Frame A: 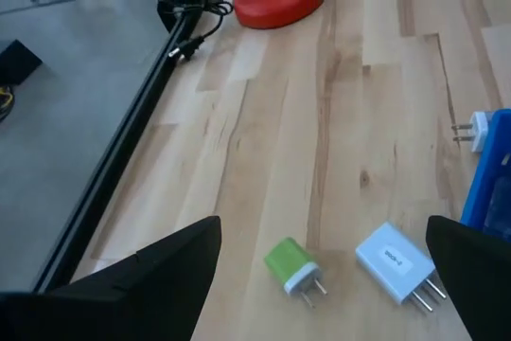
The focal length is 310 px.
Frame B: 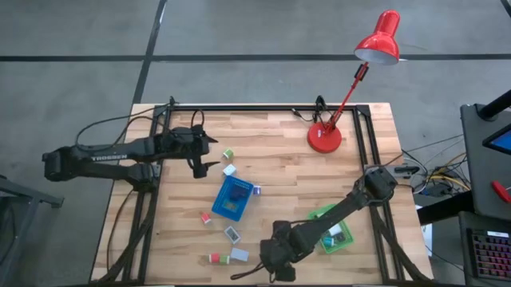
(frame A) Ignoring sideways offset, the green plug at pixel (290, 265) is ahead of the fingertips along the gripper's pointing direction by nine centimetres.
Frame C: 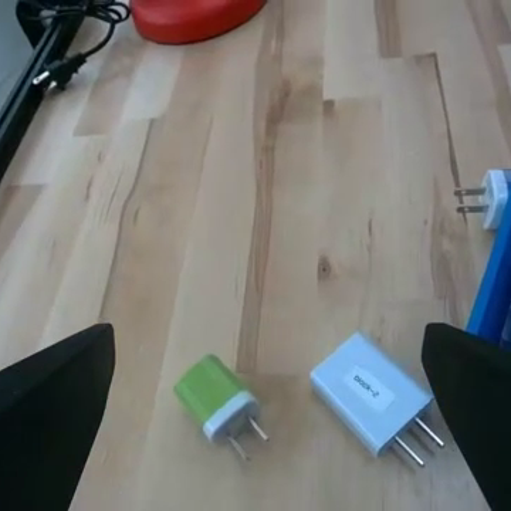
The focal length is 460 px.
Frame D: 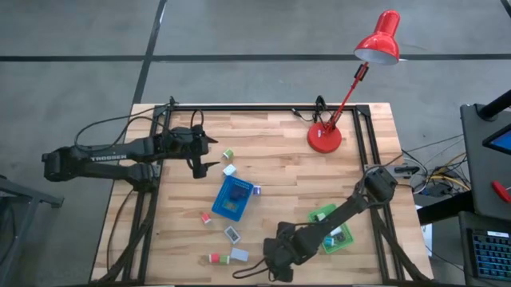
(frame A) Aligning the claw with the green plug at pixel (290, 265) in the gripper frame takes two centimetres to the left and eight centimetres down.
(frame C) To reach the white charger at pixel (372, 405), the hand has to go right.
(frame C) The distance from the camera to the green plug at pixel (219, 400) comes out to twenty-two centimetres.
